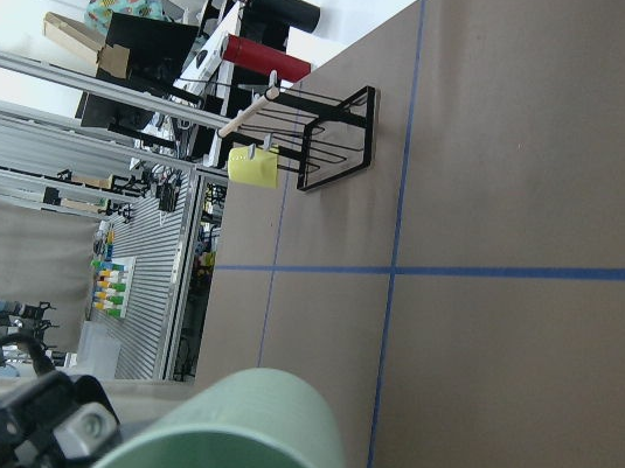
Q: Camera distance of point (365, 23)? In mm, please.
A: 1151
Q: is point (257, 427) closer than 76 millimetres to the camera
A: Nope.
Q: Depth check: which is nearer the camera, point (276, 236) or point (19, 392)?
A: point (19, 392)
